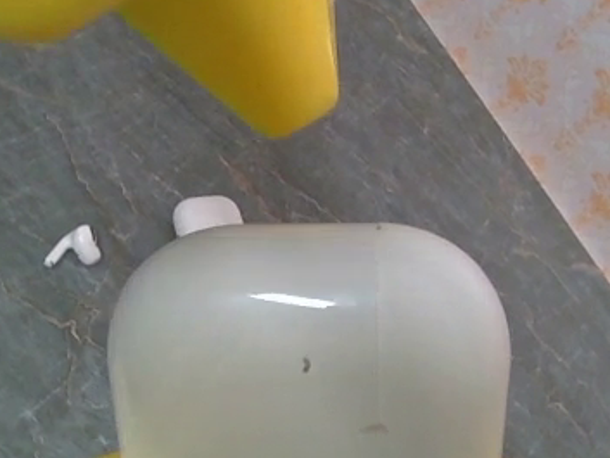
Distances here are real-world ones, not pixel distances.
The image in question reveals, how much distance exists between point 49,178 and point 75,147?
0.100 feet

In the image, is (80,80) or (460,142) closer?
(80,80)

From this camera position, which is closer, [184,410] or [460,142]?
[184,410]

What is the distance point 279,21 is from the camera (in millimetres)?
98

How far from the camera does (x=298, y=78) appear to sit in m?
0.109

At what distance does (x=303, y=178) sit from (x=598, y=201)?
0.307 meters

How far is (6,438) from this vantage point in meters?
0.332

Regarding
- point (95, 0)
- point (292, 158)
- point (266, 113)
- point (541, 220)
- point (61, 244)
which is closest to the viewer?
point (95, 0)

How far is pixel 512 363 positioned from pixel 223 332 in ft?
1.580

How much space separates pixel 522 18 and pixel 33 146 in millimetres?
470

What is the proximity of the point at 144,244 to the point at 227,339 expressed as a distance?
37.0 cm

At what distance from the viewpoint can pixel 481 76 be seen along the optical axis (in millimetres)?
702

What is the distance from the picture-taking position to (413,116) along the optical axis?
24.20 inches

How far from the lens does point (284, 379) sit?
6.4 cm

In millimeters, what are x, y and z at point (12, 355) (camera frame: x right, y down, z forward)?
(-152, 66, 354)

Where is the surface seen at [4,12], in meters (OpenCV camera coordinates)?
(-0.026, -0.019, 0.059)

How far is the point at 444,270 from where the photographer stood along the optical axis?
0.224 ft

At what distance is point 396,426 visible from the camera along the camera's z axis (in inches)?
2.52

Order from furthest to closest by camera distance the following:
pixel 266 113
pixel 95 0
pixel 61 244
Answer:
pixel 61 244 → pixel 266 113 → pixel 95 0

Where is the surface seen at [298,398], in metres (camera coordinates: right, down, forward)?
(-0.001, 0.016, 0.064)

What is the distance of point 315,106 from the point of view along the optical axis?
0.389 ft

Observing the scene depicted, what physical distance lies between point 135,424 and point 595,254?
0.637m

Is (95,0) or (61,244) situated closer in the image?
(95,0)
